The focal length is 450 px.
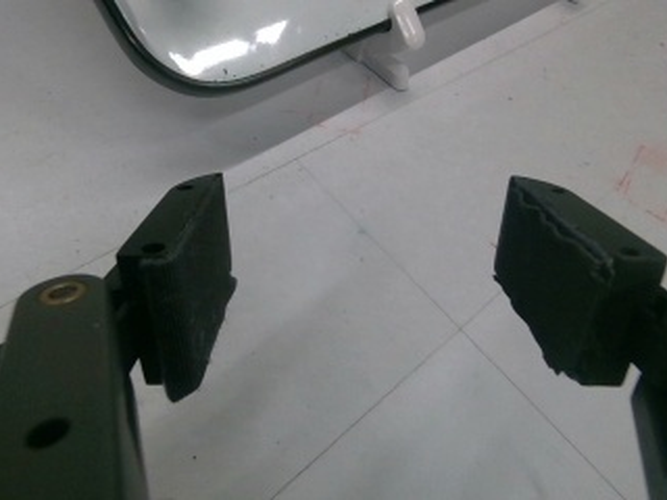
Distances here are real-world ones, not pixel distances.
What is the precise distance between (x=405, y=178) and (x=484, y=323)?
0.225 feet

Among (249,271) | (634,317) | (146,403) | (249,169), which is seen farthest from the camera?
(249,169)

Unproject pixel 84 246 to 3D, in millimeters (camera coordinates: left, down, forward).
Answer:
(84, -1, 152)

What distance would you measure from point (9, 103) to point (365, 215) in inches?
5.92

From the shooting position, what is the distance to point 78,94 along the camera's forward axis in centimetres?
19.0

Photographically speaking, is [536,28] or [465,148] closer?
[465,148]

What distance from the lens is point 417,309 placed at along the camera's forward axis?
158mm

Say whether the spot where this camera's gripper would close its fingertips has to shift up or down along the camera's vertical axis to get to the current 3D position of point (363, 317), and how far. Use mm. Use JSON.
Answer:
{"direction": "down", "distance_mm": 27}

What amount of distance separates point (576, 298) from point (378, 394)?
0.243 feet

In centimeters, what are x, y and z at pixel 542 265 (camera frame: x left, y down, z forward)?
(-4.3, 0.3, 9.1)

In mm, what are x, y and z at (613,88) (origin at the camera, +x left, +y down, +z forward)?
(-157, -90, 249)

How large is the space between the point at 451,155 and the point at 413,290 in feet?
0.24

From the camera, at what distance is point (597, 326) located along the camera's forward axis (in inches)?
3.07

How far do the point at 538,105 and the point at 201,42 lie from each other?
169mm

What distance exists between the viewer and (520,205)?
0.10m

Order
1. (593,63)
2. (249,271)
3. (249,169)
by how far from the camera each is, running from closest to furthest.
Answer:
(249,271), (249,169), (593,63)

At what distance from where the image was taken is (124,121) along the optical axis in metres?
0.18

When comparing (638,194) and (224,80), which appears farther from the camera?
(638,194)

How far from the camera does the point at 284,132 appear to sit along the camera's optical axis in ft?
0.64

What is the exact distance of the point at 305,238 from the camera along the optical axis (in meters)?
0.17

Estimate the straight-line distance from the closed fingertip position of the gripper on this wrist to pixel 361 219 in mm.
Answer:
69

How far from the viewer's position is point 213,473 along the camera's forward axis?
0.398 ft

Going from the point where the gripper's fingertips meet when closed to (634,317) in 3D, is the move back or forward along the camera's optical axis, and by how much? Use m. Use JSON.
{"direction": "back", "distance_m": 0.031}

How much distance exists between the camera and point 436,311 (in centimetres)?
15.9

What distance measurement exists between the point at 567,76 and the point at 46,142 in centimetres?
25.8

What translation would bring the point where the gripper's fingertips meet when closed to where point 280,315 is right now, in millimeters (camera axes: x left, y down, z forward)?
(23, 26, 41)
